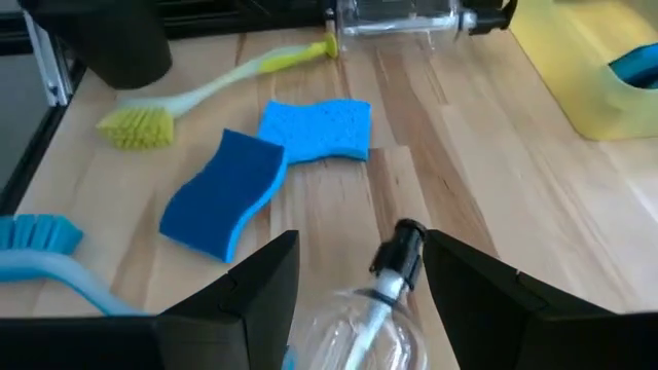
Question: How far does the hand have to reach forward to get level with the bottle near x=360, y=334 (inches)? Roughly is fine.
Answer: 2 inches.

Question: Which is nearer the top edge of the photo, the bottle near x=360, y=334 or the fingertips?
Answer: The fingertips.

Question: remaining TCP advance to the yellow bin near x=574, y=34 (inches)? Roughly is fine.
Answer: 9 inches.

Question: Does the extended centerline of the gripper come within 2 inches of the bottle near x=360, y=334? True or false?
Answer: False.

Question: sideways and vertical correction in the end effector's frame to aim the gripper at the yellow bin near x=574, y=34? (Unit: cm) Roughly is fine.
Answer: Right: 21 centimeters, up: 8 centimeters.

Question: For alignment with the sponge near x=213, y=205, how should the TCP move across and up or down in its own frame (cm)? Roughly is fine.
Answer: Left: 11 centimeters, down: 5 centimeters.

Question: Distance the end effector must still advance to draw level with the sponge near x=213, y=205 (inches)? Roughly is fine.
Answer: 6 inches.

